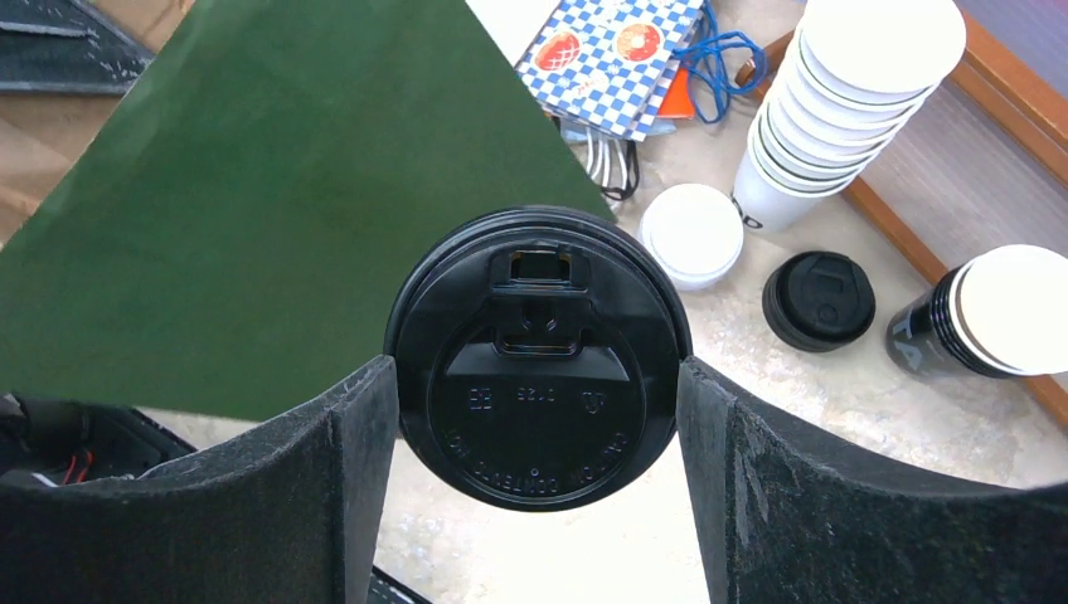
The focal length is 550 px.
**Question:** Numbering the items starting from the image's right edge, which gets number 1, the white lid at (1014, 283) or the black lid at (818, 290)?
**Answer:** The white lid

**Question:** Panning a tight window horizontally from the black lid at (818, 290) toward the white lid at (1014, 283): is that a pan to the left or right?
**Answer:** Right

